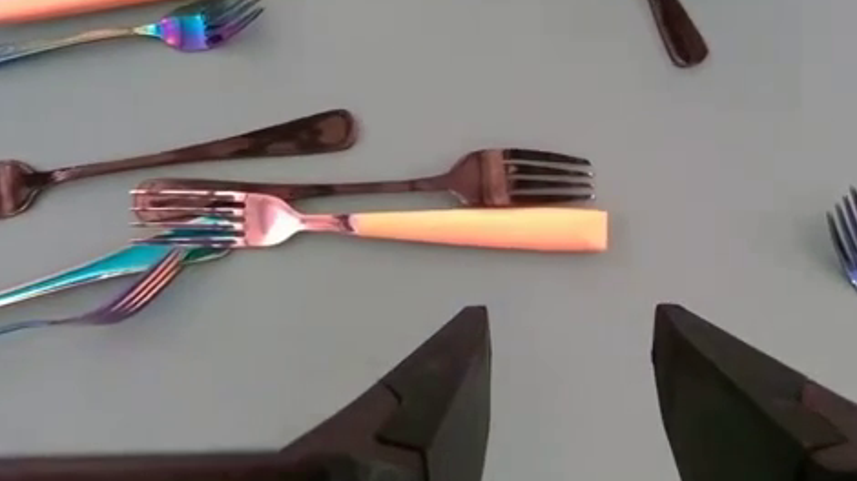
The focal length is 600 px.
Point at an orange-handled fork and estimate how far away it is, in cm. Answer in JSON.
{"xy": [258, 219], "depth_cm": 26.2}
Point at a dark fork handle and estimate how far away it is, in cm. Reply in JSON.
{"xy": [686, 46], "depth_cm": 29.5}
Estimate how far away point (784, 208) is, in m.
0.29
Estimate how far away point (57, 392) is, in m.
0.25
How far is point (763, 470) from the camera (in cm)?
6.8
